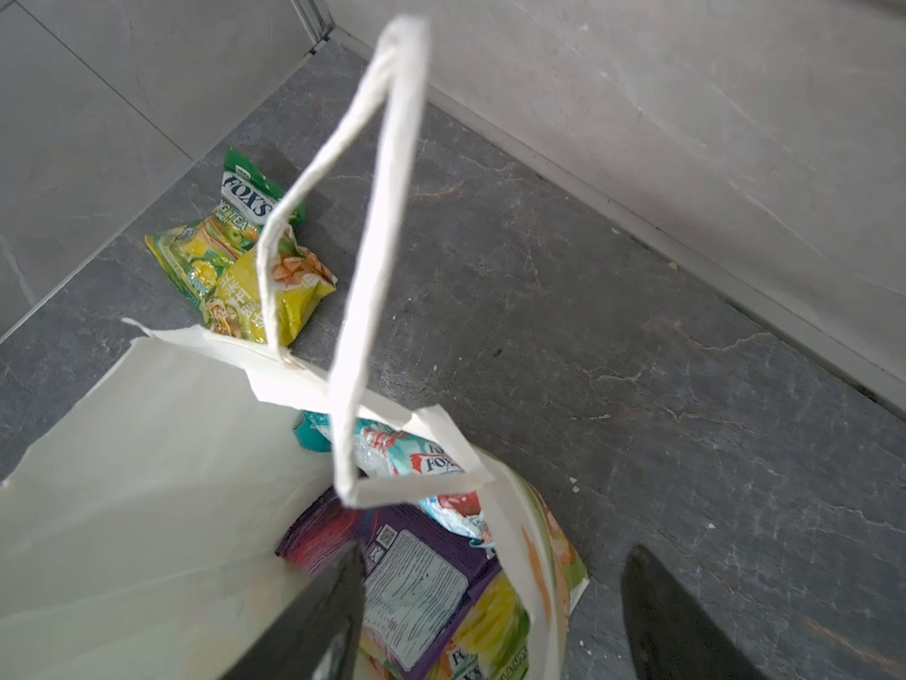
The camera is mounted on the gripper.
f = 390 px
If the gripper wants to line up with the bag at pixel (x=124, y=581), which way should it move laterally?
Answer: left
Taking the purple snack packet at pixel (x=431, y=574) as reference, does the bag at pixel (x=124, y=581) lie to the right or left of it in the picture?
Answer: left
